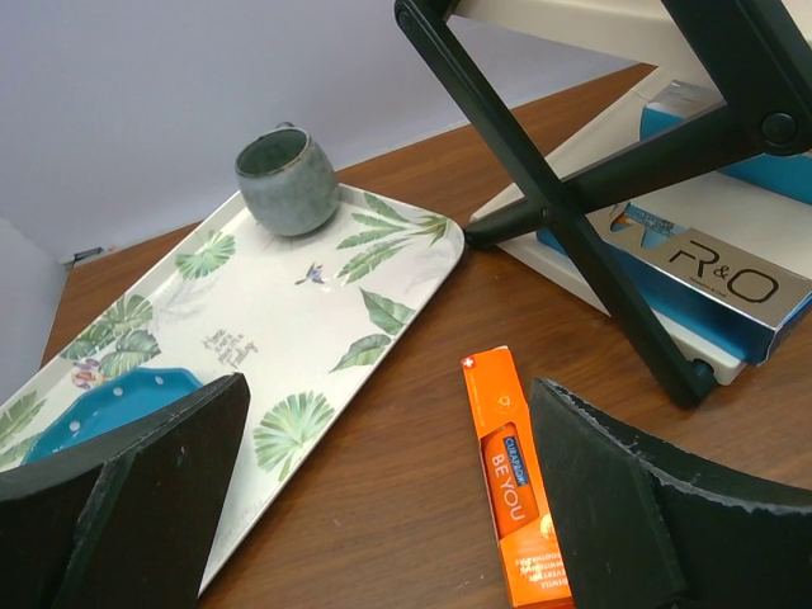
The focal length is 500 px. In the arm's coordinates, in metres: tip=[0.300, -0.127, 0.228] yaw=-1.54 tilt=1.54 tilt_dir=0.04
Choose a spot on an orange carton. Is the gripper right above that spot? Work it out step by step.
Orange carton: at (523, 520)
Where the gripper would land: (483, 558)
Offset right in the picture ≈ 0.028 m
Offset up in the picture ≈ 0.013 m
Picture right, in the arm's axes = (cos(yaw), sin(yaw)) = (cos(-1.54), sin(-1.54)) = (0.031, -1.000)
Picture up, in the arm's axes = (-sin(yaw), cos(yaw)) = (1.000, 0.031)
Move = offset right · picture right + offset up · picture up = 0.028 · (0.031, -1.000) + 0.013 · (1.000, 0.031) = (0.014, -0.028) m
Goal = tip + move = (0.300, -0.127) + (0.014, -0.028) = (0.314, -0.155) m
Distance to move = √(0.014² + (-0.028)²) = 0.031 m
Lined up (within 0.02 m)? 0.031 ≥ 0.02, so no
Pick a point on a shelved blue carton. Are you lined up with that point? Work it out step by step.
Shelved blue carton: at (731, 297)
Where the gripper would land: (483, 558)
Offset right in the picture ≈ 0.174 m
Offset up in the picture ≈ 0.118 m
Picture right, in the arm's axes = (cos(yaw), sin(yaw)) = (cos(-1.54), sin(-1.54)) = (0.031, -1.000)
Picture up, in the arm's axes = (-sin(yaw), cos(yaw)) = (1.000, 0.031)
Move = offset right · picture right + offset up · picture up = 0.174 · (0.031, -1.000) + 0.118 · (1.000, 0.031) = (0.123, -0.170) m
Goal = tip + move = (0.300, -0.127) + (0.123, -0.170) = (0.423, -0.297) m
Distance to move = √(0.123² + (-0.170)²) = 0.210 m
Lined up (within 0.02 m)? 0.210 ≥ 0.02, so no
